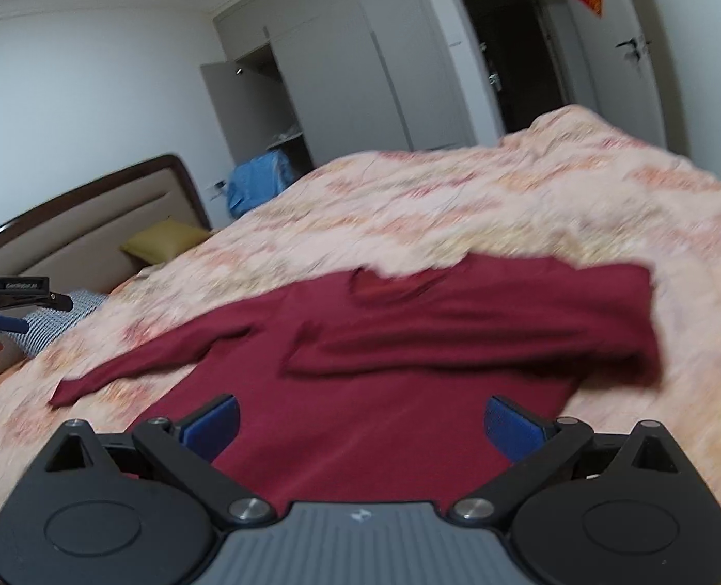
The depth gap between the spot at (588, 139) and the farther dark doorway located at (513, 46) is 2.54 m.
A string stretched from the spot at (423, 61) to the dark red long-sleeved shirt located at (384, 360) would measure 2.74 m.
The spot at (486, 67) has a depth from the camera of 2.36 m.
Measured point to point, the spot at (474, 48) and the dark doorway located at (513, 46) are 1.69 m apart.
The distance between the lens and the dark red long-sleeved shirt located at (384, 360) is 0.32 m.
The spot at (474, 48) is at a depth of 2.24 m.
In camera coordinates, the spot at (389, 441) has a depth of 0.24 m.
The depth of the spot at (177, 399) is 0.38 m.
